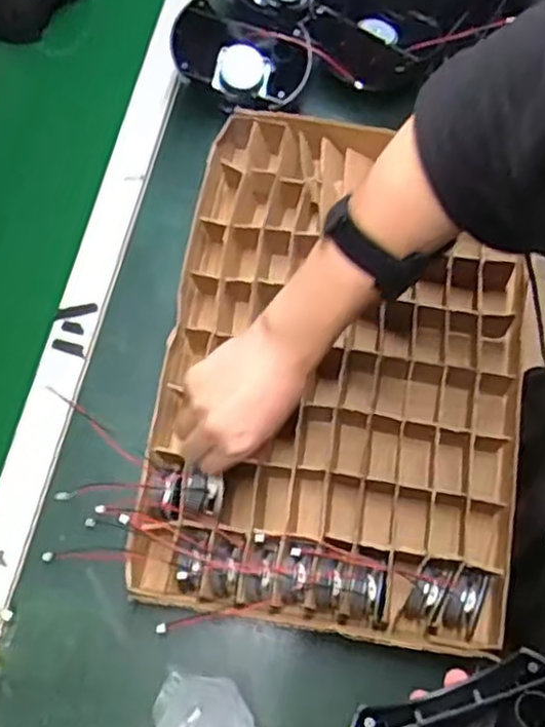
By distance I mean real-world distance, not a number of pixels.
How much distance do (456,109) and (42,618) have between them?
510 millimetres

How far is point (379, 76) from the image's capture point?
739 millimetres

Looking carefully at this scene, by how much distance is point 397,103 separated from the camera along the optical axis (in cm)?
74.6

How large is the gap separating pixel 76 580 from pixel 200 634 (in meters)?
0.11

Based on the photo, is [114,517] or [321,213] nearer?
[114,517]

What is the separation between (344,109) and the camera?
76.7cm

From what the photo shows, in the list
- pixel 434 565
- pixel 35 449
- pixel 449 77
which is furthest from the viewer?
pixel 35 449

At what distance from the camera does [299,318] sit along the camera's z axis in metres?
0.48

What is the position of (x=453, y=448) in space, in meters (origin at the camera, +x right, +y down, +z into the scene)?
(0.165, 0.077, 0.655)

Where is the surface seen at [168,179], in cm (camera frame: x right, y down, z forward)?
(-10.2, -18.5, 75.3)

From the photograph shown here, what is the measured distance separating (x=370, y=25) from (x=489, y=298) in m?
0.30

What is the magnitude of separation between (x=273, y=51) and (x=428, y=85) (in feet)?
1.21

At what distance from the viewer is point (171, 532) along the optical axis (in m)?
0.59

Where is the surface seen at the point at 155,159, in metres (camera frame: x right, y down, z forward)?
(-0.114, -0.201, 0.744)

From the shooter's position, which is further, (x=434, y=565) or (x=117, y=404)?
(x=117, y=404)

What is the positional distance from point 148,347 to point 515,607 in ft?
1.30

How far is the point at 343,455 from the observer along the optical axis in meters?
0.68

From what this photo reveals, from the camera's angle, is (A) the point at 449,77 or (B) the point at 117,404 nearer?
(A) the point at 449,77

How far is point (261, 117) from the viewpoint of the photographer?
2.329 feet

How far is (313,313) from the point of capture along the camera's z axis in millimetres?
479

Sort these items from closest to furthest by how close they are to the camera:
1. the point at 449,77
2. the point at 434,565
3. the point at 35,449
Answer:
1. the point at 449,77
2. the point at 434,565
3. the point at 35,449

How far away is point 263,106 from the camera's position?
28.43 inches

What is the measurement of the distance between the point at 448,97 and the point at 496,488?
336 millimetres
